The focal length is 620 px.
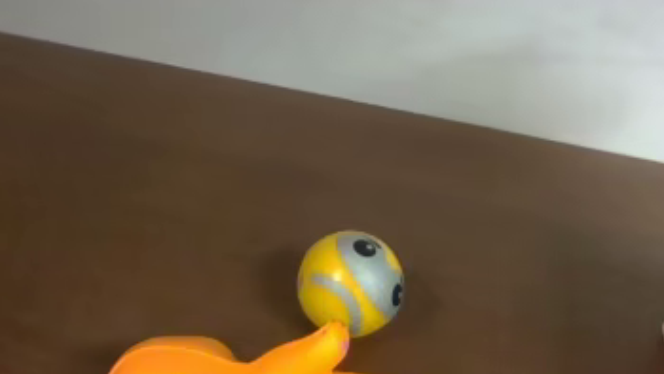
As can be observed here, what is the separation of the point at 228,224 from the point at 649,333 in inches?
11.14

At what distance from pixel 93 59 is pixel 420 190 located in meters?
0.376

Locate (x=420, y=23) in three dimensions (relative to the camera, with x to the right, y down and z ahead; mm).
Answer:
(83, -151, 582)

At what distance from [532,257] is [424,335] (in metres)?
0.126

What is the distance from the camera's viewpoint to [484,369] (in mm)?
333

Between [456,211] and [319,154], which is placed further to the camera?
[319,154]

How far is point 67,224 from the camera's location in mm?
405

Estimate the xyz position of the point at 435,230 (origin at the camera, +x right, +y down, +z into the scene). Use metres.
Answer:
(0.076, 0.032, 0.448)

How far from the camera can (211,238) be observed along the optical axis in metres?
0.409

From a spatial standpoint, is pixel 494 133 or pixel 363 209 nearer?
pixel 363 209

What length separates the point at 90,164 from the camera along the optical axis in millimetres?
473

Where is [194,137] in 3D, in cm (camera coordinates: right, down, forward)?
(-11.5, -4.1, 52.8)

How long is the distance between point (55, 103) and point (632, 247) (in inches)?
19.51

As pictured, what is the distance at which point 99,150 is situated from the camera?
492 mm

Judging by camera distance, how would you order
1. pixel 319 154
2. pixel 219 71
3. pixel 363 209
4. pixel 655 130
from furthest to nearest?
pixel 219 71
pixel 655 130
pixel 319 154
pixel 363 209

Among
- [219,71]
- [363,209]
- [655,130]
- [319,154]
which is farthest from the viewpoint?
[219,71]

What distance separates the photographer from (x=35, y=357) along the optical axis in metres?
0.308

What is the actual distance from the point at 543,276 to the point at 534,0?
26.5 centimetres

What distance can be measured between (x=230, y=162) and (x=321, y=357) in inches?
11.72

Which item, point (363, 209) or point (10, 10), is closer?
point (363, 209)

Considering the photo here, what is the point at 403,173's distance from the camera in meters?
0.517

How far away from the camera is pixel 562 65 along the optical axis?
0.570 m

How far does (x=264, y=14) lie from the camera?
612 mm
